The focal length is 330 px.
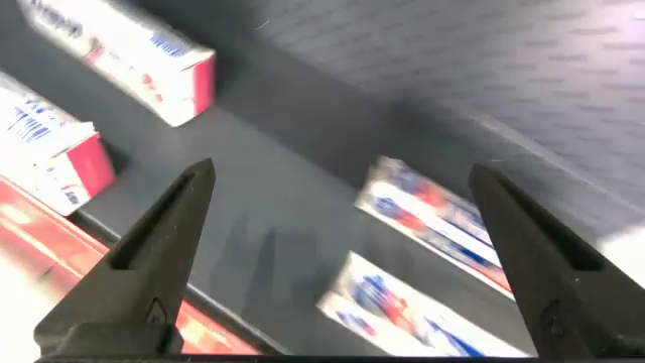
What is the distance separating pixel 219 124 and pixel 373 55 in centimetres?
18.5

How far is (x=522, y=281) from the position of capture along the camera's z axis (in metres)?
0.09

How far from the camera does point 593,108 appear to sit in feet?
0.98

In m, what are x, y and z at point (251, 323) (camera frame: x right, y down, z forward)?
(-0.051, 0.104, 0.240)

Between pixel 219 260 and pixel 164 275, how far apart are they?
0.621 ft

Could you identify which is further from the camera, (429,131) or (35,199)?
(429,131)

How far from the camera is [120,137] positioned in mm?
302

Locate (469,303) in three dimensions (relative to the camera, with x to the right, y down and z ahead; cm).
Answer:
(13.5, 11.1, 29.8)

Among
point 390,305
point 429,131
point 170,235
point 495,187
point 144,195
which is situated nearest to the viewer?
point 170,235

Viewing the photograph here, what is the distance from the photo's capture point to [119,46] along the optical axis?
29.1 cm

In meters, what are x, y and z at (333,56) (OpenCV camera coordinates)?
(0.014, -0.148, 0.390)

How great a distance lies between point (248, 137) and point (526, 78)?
11.00 inches

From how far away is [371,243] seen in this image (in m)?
0.31

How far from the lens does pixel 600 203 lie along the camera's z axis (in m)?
0.35

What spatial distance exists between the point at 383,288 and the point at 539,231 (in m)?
0.16

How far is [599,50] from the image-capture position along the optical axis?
0.27 meters

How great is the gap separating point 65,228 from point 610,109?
47.0 centimetres

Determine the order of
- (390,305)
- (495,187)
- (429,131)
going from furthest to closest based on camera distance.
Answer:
(429,131) → (390,305) → (495,187)

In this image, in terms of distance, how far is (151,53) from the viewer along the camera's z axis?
0.28 meters

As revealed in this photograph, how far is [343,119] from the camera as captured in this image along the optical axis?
39.5 cm

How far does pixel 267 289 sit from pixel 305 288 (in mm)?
31

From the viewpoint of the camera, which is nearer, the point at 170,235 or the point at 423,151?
the point at 170,235

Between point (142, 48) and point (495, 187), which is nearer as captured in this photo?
point (495, 187)
